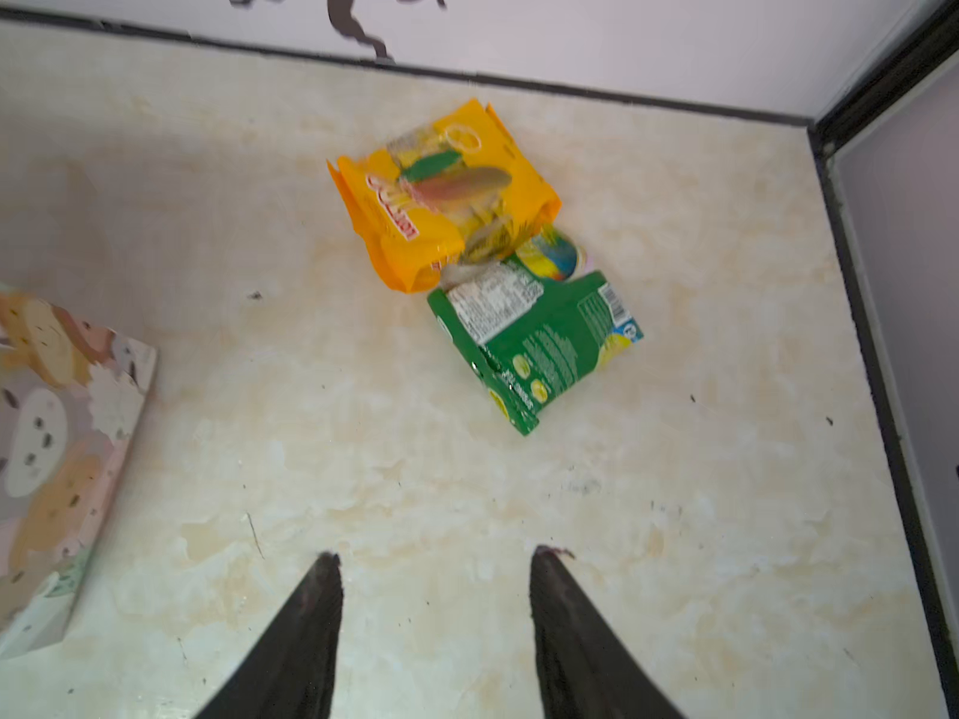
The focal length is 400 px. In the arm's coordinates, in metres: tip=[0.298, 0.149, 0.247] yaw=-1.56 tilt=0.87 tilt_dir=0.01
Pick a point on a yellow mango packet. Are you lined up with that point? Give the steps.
Yellow mango packet: pixel (447, 198)
Spot straight below the gripper: (426, 538)
Gap right in the picture: about 0.018 m
Gap up in the picture: about 0.247 m
Picture right, in the arm's axes = (cos(yaw), sin(yaw)) = (cos(-1.56), sin(-1.56)) = (0.011, -1.000)
Picture up, in the arm's axes = (-sin(yaw), cos(yaw)) = (1.000, 0.011)
Move = gap right * picture right + gap up * picture up = 0.018 * (0.011, -1.000) + 0.247 * (1.000, 0.011) = (0.247, -0.015) m
New position = tip + move = (0.298, 0.149) + (0.247, -0.015) = (0.545, 0.134) m
Distance to move = sqrt(0.247^2 + (-0.015)^2) = 0.247 m
Lined up (within 0.02 m)? 0.247 >= 0.02, so no
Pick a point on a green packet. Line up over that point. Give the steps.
Green packet: pixel (535, 320)
Spot straight below the gripper: (426, 538)
Gap right in the picture: about 0.092 m
Gap up in the picture: about 0.156 m
Picture right, in the arm's axes = (cos(yaw), sin(yaw)) = (cos(-1.56), sin(-1.56)) = (0.011, -1.000)
Picture up, in the arm's axes = (-sin(yaw), cos(yaw)) = (1.000, 0.011)
Move = gap right * picture right + gap up * picture up = 0.092 * (0.011, -1.000) + 0.156 * (1.000, 0.011) = (0.157, -0.090) m
New position = tip + move = (0.298, 0.149) + (0.157, -0.090) = (0.455, 0.059) m
Distance to move = sqrt(0.157^2 + (-0.090)^2) = 0.181 m
Already lined up (within 0.02 m)? 0.181 >= 0.02, so no
